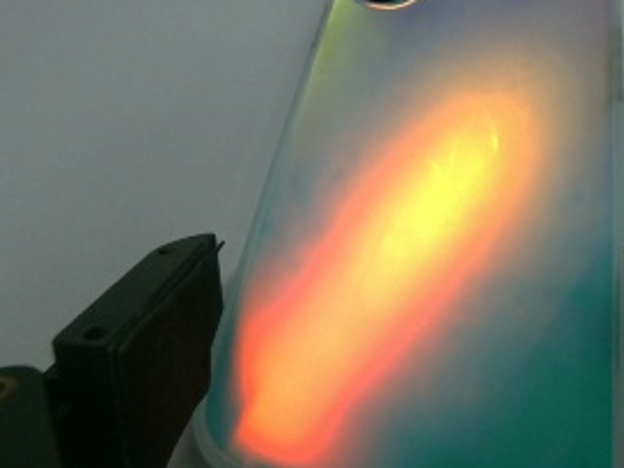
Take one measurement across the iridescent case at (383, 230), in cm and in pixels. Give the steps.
Real size ≈ 7.2 cm
Edges: (254, 228), (619, 235)
Size in pixels = √((619 − 254)² + (235 − 228)²) = 365 px
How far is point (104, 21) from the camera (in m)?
0.138
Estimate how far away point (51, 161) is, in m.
0.119
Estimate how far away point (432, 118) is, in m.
0.109
